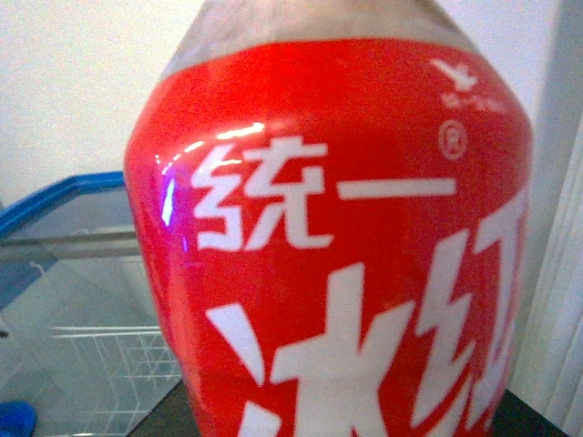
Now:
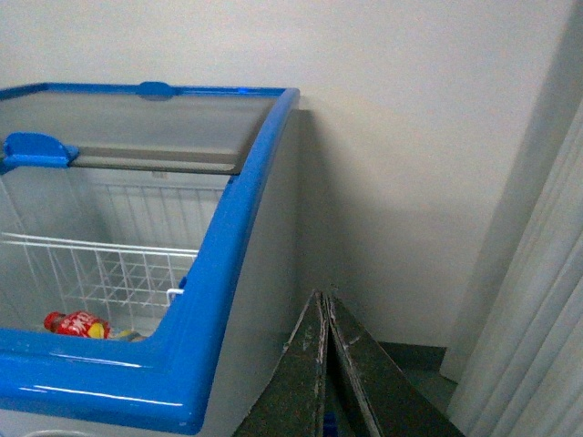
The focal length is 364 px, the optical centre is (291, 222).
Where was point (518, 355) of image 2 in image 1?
[566, 385]
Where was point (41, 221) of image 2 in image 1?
[84, 312]
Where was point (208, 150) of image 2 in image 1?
hidden
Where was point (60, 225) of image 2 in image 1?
[101, 311]
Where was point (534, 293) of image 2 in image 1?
[568, 322]
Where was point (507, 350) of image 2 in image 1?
[553, 379]
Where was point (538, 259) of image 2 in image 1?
[566, 288]
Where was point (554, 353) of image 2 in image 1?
out of view
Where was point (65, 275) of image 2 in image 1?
[111, 360]
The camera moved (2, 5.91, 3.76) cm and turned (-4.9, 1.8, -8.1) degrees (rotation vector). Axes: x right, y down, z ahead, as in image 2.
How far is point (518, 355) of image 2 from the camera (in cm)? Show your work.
Match in image 1: (566, 385)
Lens distortion: small
Without the rotation = (566, 385) rotated by (4.9, -1.8, 8.1) degrees = (517, 380)
Disparity in y = 380 - 355 = 25 px
Pixels from centre = 380 - 222 = 158 px
Depth = (focal length * move down - pixels from centre * move ahead) / disparity = (364 * 5.91 - 158 * 3.76) / 25 = (2151.24 - 594.08) / 25 = 1557.16 / 25 = 62.3 cm
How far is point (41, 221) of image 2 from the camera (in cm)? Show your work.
Match in image 1: (84, 312)
Lens distortion: small
Without the rotation = (84, 312) rotated by (4.9, -1.8, 8.1) degrees = (63, 250)
Disparity in y = 250 - 221 = 29 px
Pixels from centre = 250 - 222 = 28 px
Depth = (focal length * move down - pixels from centre * move ahead) / disparity = (364 * 5.91 - 28 * 3.76) / 29 = (2151.24 - 105.28) / 29 = 2045.96 / 29 = 70.6 cm
